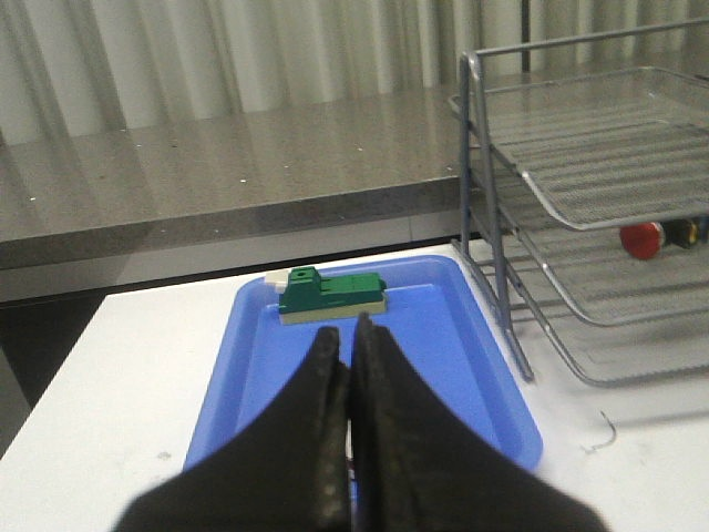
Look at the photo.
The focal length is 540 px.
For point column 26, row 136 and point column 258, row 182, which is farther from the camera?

Point column 26, row 136.

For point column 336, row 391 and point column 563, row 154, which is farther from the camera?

Point column 563, row 154.

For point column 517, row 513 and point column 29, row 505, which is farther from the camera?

Point column 29, row 505.

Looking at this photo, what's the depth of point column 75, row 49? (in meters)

1.184 metres.

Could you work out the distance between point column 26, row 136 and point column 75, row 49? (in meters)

Best guess: 0.247 metres.

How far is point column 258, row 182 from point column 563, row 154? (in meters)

approx 0.424 metres

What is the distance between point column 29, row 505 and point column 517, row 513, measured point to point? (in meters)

I'd say 0.486 metres.

